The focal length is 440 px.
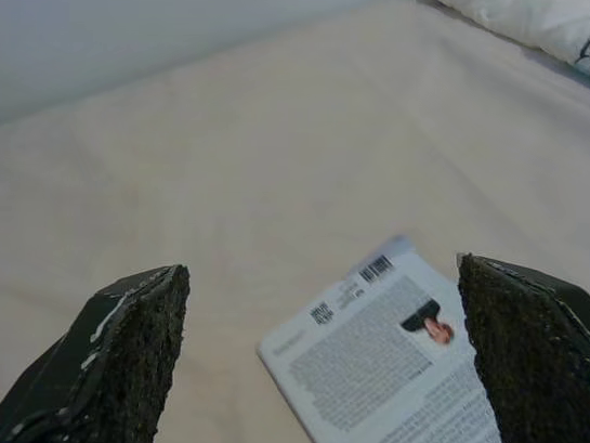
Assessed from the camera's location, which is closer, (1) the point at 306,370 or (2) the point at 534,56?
(1) the point at 306,370

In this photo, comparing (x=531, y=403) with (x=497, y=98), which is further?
(x=497, y=98)

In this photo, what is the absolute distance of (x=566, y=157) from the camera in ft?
1.321

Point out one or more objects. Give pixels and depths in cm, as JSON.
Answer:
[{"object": "leaflet", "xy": [403, 374], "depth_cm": 29.0}]

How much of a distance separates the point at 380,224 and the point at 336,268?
0.060 metres

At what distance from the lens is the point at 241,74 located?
2.437ft

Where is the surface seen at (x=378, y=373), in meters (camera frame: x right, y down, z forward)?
(0.056, 0.103, 0.296)

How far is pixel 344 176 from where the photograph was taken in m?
0.463

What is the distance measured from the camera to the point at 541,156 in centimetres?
41.2

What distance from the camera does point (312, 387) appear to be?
0.999ft

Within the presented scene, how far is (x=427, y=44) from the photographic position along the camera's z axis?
62.1cm

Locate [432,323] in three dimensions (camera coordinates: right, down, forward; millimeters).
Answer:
(95, 71, 306)

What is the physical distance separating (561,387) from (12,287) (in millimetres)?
520

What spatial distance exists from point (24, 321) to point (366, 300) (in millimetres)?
334

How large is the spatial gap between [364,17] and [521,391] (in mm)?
793

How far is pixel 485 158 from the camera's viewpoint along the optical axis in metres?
0.429

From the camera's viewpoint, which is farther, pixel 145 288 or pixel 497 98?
pixel 497 98

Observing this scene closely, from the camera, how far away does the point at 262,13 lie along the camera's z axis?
82.0 centimetres
